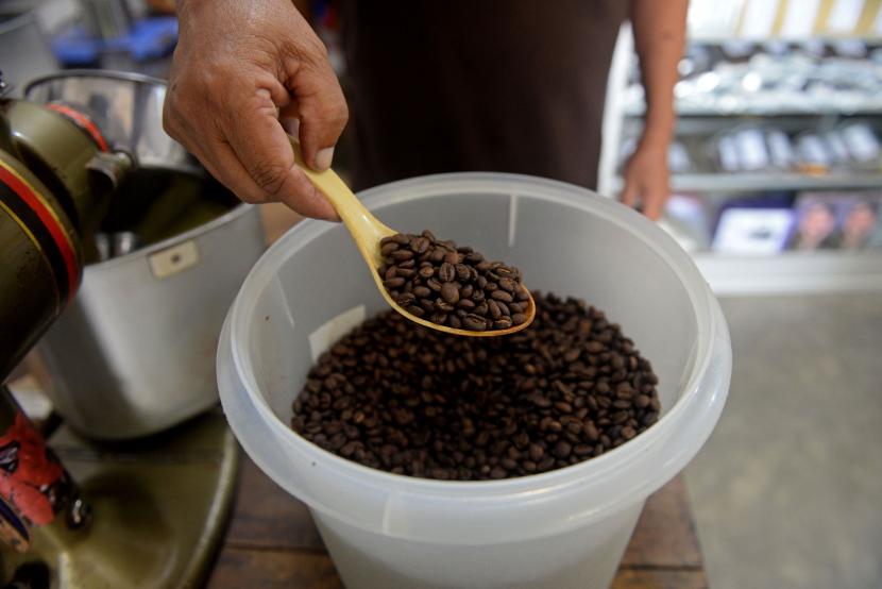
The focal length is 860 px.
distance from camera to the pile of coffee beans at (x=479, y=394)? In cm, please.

Approx. 60 centimetres

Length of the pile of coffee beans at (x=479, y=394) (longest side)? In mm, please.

Approx. 248 millimetres

